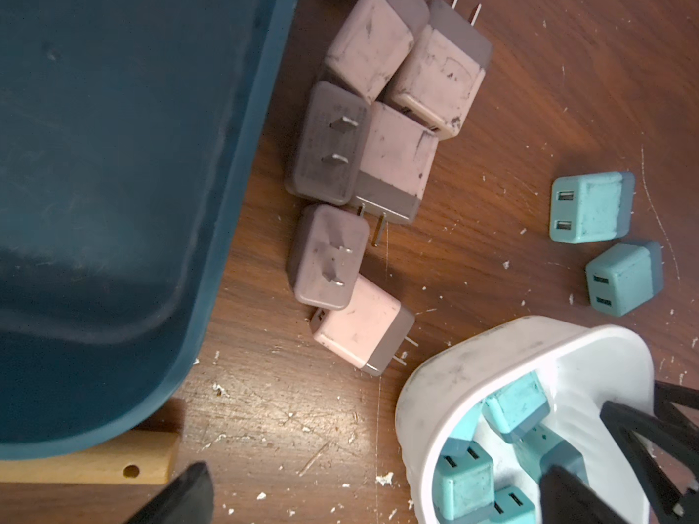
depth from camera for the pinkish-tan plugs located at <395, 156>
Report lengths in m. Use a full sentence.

The distance from the camera to the pinkish-tan plugs located at <395, 156> is 0.162m.

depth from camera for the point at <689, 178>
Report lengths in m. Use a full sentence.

The distance from the camera to the point at <689, 178> is 0.265m.

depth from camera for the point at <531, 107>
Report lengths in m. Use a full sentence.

The distance from the camera to the point at <531, 107> is 0.209m.

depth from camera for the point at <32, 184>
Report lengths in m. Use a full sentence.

The distance from the camera to the point at <32, 184> is 0.150m.

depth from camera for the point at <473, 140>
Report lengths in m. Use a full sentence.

The distance from the camera to the point at <473, 140> is 0.202m.

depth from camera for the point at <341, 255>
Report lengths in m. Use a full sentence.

The distance from the camera to the point at <341, 255> is 0.146m.

